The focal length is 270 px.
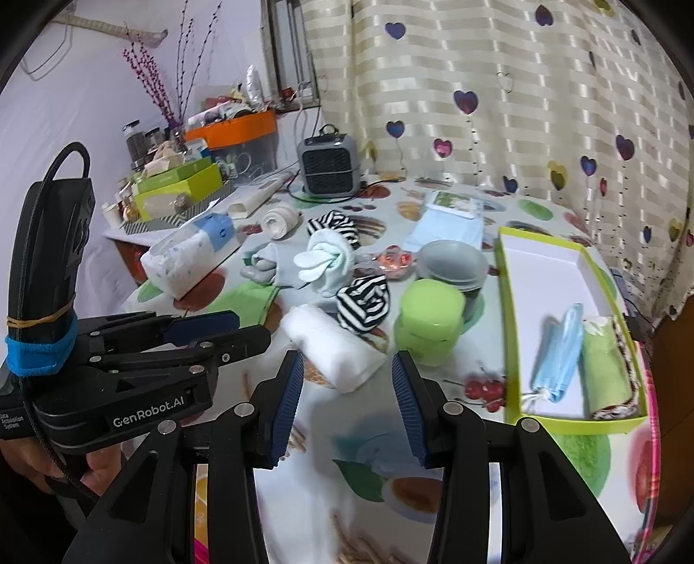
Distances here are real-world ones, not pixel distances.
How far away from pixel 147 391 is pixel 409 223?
1.358 ft

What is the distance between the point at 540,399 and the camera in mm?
164

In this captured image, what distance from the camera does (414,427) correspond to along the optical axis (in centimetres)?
8.0

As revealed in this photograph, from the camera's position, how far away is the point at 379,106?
53.9 centimetres

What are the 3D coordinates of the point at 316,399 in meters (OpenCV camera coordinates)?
(-0.023, 0.088, 0.204)

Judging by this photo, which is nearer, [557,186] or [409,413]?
[409,413]

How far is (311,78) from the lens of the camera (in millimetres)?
627

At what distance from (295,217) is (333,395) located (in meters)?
0.304

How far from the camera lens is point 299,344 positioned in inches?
9.34

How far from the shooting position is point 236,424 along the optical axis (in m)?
0.069

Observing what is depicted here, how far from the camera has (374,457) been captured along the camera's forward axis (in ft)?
0.533

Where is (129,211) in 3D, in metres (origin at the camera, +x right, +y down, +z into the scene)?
(-0.712, -0.261, 0.637)

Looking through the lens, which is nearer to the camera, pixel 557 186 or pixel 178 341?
pixel 178 341

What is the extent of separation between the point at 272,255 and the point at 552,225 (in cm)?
49.7

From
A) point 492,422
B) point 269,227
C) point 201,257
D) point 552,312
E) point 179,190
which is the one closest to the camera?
point 492,422

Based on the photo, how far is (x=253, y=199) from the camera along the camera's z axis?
511 mm

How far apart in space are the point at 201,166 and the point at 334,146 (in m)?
0.417
